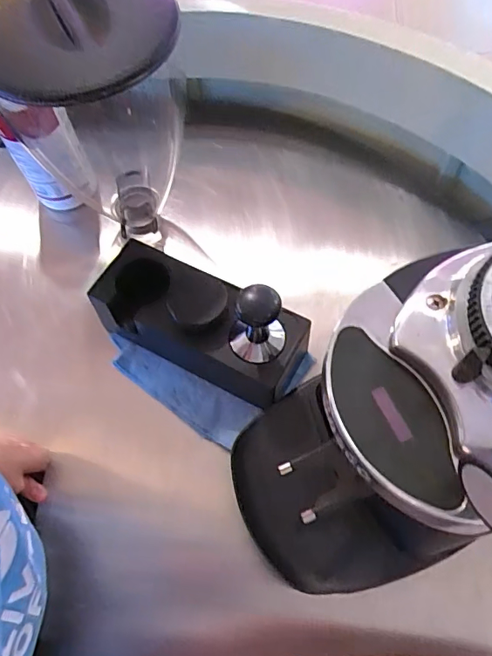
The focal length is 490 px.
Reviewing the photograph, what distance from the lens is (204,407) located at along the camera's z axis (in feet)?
1.85

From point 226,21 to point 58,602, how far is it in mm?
751

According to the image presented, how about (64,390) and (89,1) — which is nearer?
(89,1)

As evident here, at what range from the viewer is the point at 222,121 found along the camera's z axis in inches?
33.44

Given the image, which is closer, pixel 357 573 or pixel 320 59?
pixel 357 573

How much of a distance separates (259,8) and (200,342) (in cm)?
46.5

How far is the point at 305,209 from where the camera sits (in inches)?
35.49

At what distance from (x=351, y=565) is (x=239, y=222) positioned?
490mm

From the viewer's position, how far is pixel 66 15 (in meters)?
0.46

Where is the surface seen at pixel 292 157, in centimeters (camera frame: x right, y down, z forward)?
(7.3, -26.8, 78.4)

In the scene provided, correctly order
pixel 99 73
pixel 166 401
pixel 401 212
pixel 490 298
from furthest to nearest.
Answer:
pixel 401 212
pixel 166 401
pixel 99 73
pixel 490 298

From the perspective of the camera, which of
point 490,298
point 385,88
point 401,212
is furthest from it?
point 401,212

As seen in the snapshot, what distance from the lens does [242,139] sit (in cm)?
78.1

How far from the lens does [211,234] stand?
0.72m

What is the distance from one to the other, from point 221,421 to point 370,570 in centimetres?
21.7

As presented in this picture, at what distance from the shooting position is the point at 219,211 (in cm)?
72.6

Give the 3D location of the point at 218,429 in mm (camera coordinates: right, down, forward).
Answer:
(-31, 116, 550)

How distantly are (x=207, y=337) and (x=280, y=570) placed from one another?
247 mm

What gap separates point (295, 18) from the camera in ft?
2.25

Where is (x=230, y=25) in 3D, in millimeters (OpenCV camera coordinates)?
(-21, -408, 681)

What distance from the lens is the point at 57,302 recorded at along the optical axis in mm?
690

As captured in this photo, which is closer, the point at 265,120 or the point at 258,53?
the point at 258,53

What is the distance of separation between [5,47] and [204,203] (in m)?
0.33
